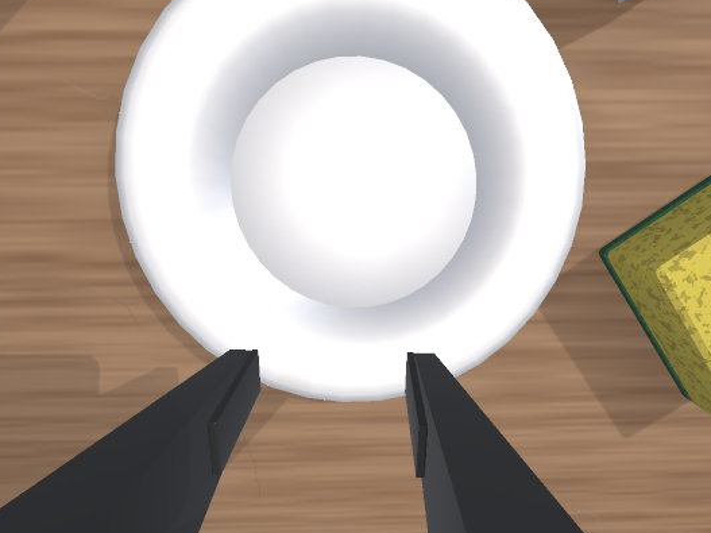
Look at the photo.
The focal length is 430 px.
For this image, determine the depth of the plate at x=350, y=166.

The camera is 17.1 centimetres from the plate at x=350, y=166.

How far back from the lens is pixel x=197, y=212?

17.1 centimetres from the camera.

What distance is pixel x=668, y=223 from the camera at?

Depth: 16.1 centimetres.

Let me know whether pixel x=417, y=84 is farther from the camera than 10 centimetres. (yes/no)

yes

